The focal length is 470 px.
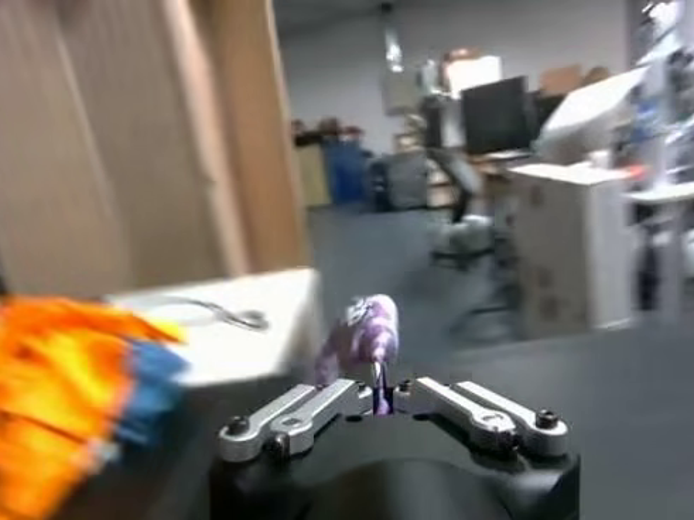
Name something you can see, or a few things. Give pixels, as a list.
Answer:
- lavender cloth (362,338)

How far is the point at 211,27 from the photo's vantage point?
2067 millimetres

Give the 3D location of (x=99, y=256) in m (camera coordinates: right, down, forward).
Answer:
(-1.084, -0.015, 2.057)

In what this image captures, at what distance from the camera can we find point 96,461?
55.7 cm

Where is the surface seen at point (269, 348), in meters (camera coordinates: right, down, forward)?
(-0.134, 0.152, 0.806)

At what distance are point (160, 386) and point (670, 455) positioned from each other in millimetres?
587

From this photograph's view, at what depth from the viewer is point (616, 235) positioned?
126.5 cm

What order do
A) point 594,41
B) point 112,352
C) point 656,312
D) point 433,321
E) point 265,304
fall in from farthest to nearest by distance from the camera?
point 594,41
point 433,321
point 656,312
point 265,304
point 112,352

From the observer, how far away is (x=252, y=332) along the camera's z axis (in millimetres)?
877

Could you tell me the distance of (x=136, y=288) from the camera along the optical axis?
210.1cm

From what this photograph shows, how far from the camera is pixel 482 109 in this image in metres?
2.15

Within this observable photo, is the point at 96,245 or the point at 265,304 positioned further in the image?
the point at 96,245

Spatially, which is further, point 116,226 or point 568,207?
point 116,226

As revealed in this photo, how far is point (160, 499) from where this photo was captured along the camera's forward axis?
473 millimetres

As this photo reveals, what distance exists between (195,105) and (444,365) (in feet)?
5.09

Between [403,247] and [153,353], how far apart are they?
388.5cm

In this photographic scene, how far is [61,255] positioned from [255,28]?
4.183 feet

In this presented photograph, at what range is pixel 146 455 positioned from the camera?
55.0 centimetres
